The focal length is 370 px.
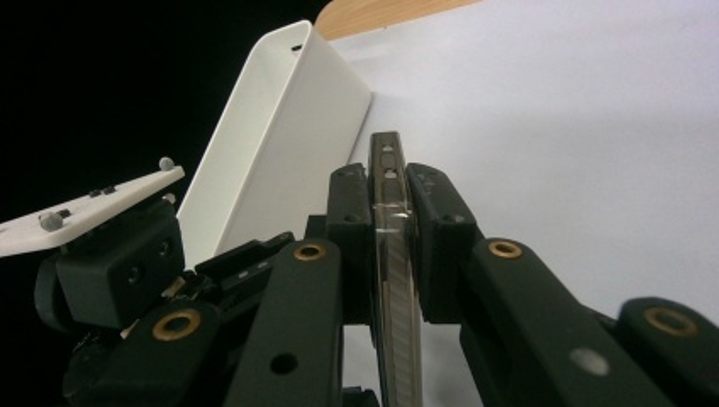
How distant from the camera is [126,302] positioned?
0.453 ft

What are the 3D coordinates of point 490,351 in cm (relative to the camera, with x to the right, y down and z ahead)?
(2.5, 2.7, 6.8)

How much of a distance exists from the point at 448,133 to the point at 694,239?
0.16 m

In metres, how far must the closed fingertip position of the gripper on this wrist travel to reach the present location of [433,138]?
0.20

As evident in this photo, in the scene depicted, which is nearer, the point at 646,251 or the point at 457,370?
the point at 646,251

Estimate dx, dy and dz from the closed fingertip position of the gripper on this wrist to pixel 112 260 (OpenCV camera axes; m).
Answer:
(-0.098, 0.012, 0.021)

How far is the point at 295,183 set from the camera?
310 millimetres

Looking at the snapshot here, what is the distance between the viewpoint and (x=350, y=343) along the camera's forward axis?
278 millimetres

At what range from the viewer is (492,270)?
67mm

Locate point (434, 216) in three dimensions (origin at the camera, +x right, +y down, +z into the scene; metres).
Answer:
(0.016, 0.002, 0.076)

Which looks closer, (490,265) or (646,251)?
(490,265)

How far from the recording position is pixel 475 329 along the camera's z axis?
2.86 inches

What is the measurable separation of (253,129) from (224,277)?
0.22 m

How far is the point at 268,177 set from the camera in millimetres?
290

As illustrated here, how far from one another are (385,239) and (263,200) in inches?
8.85

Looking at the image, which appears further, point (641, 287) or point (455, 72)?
point (455, 72)

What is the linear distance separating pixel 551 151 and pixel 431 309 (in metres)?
0.19

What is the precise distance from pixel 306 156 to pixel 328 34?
291 millimetres

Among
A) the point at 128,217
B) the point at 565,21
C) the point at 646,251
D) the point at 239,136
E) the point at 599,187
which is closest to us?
the point at 128,217

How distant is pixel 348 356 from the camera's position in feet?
0.90

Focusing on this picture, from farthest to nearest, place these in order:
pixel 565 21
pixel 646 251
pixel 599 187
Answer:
pixel 565 21
pixel 599 187
pixel 646 251

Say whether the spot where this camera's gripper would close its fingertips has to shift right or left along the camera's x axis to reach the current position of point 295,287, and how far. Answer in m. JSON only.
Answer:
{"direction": "left", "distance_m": 0.019}

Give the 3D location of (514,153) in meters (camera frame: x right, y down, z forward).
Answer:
(0.104, -0.034, 0.245)

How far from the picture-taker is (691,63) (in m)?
0.19

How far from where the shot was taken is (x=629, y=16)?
0.22 m

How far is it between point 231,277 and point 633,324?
0.536 feet

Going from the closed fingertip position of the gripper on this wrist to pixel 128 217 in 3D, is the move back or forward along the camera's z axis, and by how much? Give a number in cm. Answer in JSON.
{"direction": "forward", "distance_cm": 4.4}
